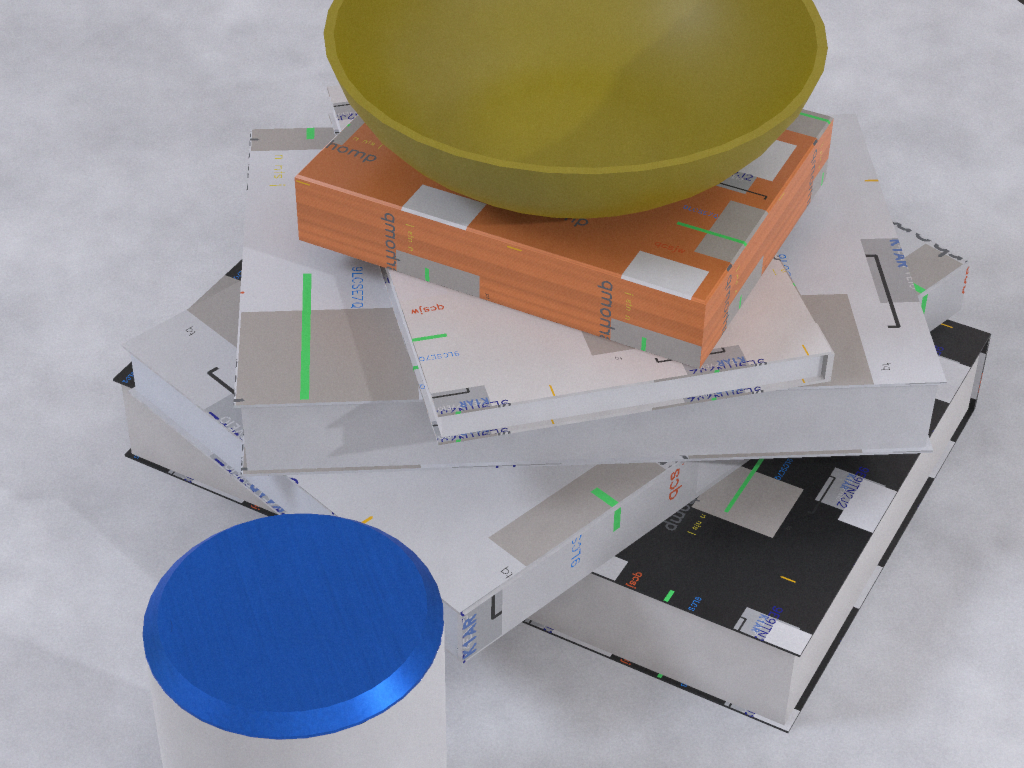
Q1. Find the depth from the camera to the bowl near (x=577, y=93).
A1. 64.7 centimetres

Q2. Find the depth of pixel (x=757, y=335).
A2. 60.3 centimetres

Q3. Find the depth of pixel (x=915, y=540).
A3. 67.6 centimetres

